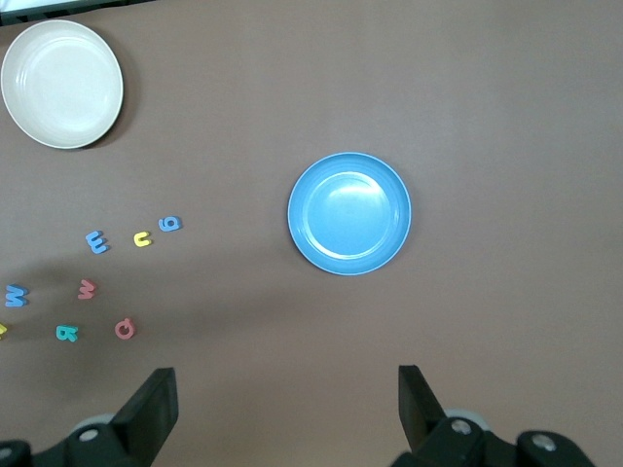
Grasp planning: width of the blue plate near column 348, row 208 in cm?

19.5

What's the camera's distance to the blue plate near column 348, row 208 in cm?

62.0

